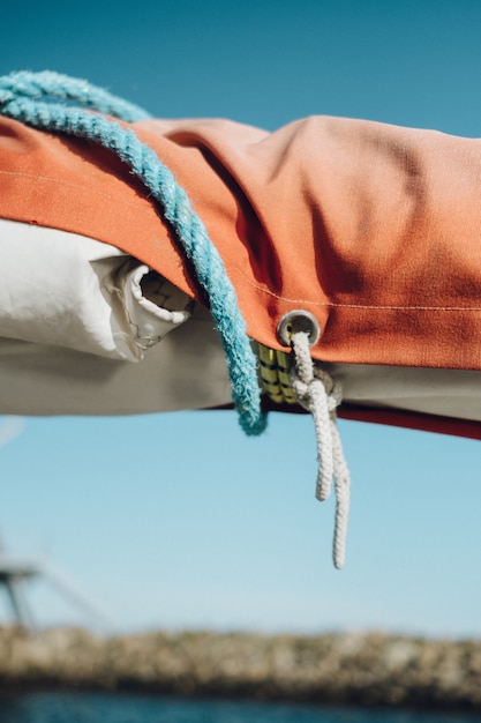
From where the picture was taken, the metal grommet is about 73 cm away.
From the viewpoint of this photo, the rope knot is 73 cm away.
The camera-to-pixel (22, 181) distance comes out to 73 cm.
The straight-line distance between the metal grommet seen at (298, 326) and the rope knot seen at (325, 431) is 6 cm.
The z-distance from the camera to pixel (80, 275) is 70 cm.
